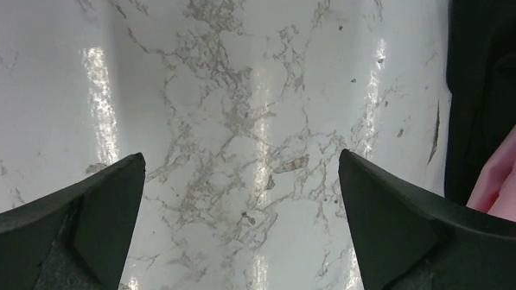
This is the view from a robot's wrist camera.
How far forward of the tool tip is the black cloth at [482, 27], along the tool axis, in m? 0.100 m.
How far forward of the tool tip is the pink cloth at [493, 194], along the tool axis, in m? 0.034 m.
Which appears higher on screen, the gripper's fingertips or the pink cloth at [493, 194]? The gripper's fingertips.
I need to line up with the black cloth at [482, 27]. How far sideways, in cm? 15.4 cm to the right.
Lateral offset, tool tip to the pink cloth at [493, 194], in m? 0.186 m to the right.
